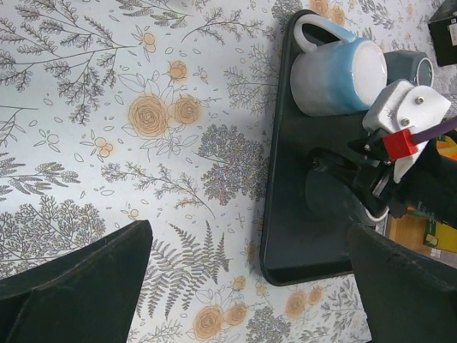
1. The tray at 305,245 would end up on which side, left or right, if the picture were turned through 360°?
right
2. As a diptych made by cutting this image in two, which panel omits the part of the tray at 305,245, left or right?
left
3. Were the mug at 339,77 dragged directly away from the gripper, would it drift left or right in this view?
right
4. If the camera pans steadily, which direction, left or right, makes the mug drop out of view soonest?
left
